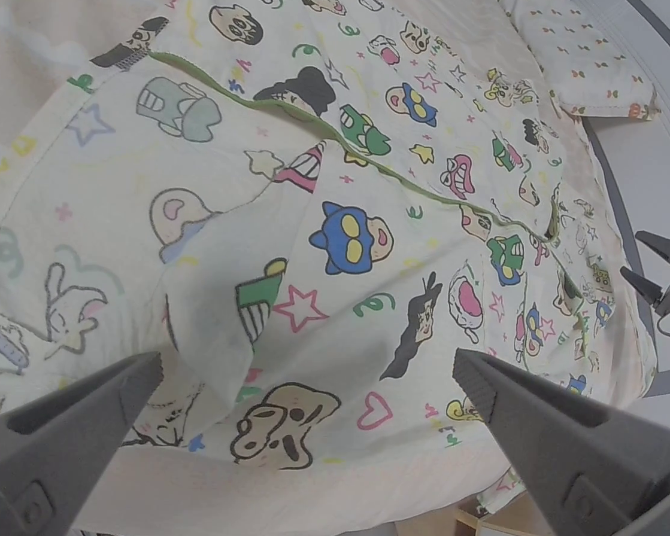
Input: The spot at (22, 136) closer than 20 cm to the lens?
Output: Yes.
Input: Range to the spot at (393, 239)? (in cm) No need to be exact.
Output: I'd say 20 cm.
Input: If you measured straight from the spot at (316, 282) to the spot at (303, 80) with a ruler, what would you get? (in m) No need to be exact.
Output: My estimate is 0.13 m.
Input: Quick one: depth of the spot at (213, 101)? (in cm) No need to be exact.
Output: Looks like 15 cm.
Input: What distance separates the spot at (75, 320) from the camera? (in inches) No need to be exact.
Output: Roughly 4 in from the viewpoint.
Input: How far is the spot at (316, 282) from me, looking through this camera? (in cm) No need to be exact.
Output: Its depth is about 16 cm.
